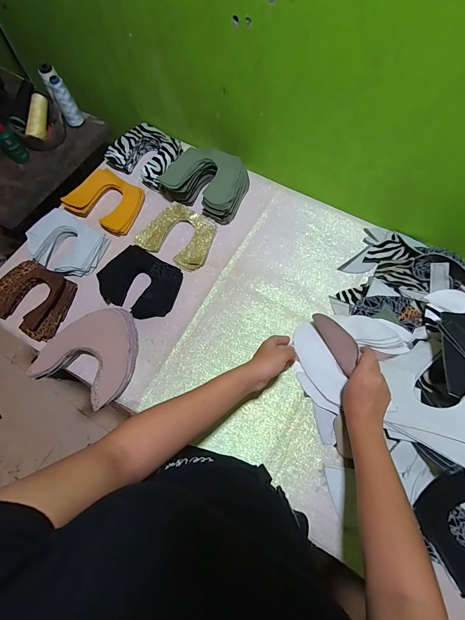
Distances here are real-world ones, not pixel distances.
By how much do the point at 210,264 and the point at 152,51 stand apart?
1.528ft

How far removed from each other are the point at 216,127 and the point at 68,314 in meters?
0.535

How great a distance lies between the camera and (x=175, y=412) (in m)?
0.397

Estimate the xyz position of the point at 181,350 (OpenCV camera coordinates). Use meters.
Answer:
(-0.101, 0.079, 0.601)

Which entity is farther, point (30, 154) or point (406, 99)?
point (30, 154)

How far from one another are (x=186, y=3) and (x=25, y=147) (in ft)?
1.772

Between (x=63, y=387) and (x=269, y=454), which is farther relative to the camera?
(x=63, y=387)

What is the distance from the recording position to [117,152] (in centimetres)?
73.8

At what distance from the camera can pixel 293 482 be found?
51.1 centimetres

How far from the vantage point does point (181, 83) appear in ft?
2.201

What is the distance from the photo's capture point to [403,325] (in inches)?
22.50

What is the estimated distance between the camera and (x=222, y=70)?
0.584 metres

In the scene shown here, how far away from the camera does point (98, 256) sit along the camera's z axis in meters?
0.679

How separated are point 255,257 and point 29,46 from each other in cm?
87.3

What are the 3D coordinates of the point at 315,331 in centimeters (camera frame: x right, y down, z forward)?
(15.9, 4.2, 58.5)

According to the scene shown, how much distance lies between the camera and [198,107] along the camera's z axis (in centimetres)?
69.6

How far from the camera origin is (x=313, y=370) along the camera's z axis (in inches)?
22.48

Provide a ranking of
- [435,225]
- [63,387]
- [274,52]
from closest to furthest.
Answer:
[274,52] < [435,225] < [63,387]

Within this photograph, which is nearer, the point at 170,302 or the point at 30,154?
the point at 170,302

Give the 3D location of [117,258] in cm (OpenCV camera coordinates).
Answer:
(-24.3, -10.8, 64.8)

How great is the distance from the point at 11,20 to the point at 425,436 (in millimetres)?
1314

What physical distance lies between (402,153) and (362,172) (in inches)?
3.31

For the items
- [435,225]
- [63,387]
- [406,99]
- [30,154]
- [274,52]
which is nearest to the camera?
[406,99]
